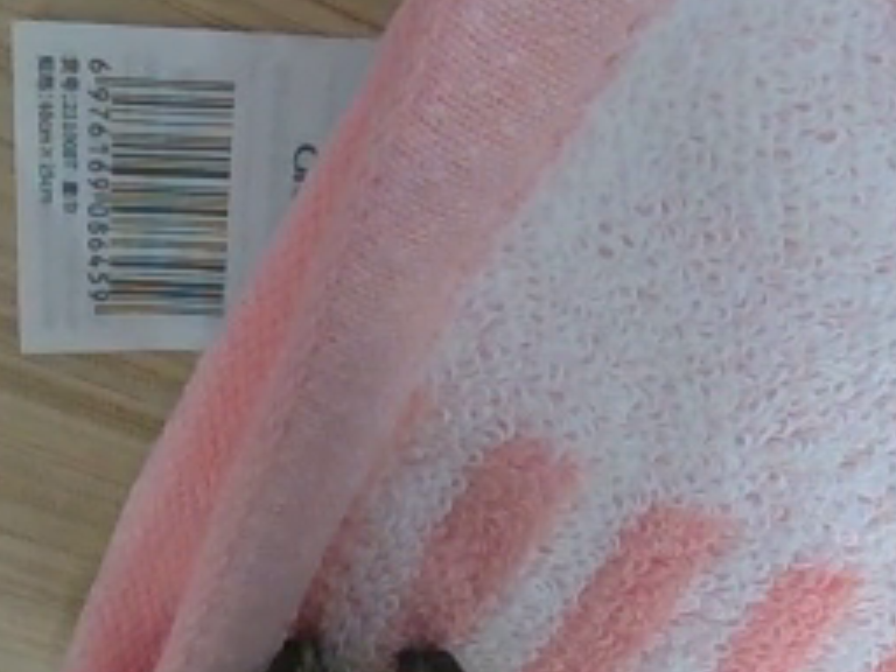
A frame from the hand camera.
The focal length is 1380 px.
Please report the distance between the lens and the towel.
0.132 metres.

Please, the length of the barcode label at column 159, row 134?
0.022 metres.

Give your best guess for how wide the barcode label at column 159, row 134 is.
0.013 metres.

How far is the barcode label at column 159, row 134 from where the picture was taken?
0.124 metres.

